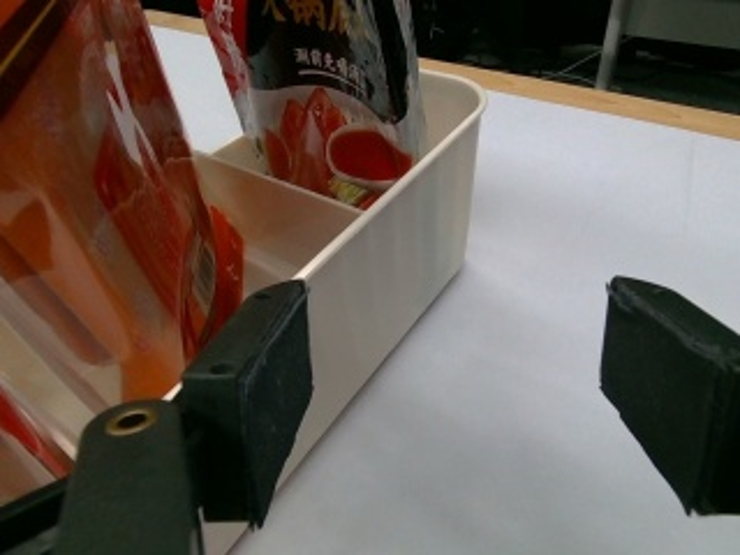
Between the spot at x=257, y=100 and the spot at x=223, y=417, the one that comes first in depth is the spot at x=223, y=417.
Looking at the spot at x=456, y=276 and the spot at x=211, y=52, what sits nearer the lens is the spot at x=456, y=276.
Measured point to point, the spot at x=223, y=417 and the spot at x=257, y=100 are 0.19m apart.
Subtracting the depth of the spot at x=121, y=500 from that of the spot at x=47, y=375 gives 0.18m.
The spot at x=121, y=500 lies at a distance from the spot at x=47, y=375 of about 0.22m.
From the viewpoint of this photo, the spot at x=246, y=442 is 0.07m away.
